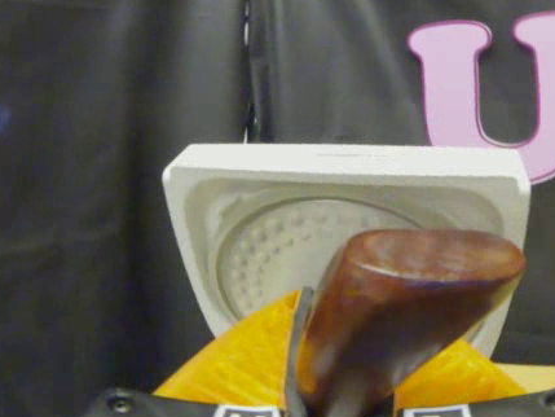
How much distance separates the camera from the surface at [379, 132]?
Its depth is about 66.0 cm.

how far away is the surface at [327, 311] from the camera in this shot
The depth is 6.9 cm.

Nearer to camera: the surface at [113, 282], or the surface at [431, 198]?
Should be the surface at [431, 198].

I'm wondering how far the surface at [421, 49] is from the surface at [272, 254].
They're about 52.0 cm apart.

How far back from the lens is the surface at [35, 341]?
Somewhere near 60.1 cm.

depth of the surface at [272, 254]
Estimated at 24.5 cm.

